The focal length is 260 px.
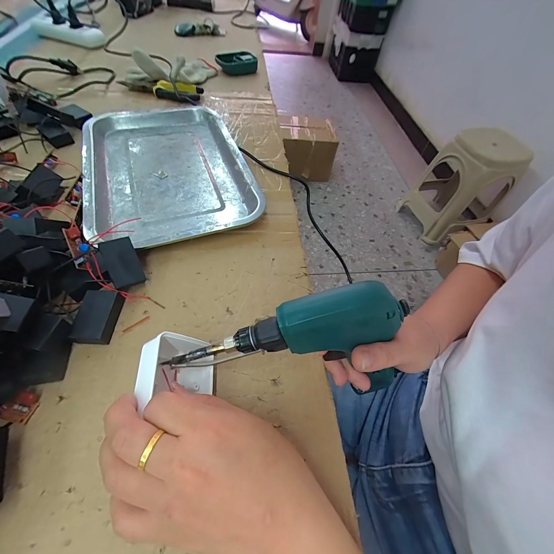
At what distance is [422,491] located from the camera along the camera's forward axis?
265 mm

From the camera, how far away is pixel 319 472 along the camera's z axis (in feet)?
0.652

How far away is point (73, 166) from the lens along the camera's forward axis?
0.357m

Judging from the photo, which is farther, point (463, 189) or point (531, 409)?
point (463, 189)

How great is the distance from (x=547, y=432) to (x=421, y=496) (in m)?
0.165

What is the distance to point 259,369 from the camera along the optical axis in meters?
0.239

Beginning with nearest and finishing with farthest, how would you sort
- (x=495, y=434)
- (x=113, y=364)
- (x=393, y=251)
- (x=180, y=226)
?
(x=495, y=434) < (x=113, y=364) < (x=180, y=226) < (x=393, y=251)

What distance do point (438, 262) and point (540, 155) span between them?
0.669 metres

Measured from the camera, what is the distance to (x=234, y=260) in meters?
0.305

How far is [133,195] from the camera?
1.142ft

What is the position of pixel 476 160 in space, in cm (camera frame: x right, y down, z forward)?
(89.8, -52.4, 117.1)

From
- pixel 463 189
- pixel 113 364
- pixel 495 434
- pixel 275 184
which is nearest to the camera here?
pixel 495 434

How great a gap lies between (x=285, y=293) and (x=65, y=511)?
234 mm

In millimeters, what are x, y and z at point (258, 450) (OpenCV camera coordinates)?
(-10, 99, 148)

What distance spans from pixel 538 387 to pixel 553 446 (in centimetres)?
3.3

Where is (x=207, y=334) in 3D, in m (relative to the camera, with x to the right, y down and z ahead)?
(-0.068, 0.056, 0.253)

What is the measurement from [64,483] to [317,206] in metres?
1.592

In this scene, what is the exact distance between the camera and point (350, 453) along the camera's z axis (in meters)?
0.395

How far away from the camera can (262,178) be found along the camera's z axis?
399 mm

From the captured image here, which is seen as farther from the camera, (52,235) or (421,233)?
(421,233)

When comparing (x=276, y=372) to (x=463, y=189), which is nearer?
(x=276, y=372)

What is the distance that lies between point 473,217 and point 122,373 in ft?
6.283

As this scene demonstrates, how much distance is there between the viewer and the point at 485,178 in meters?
1.199
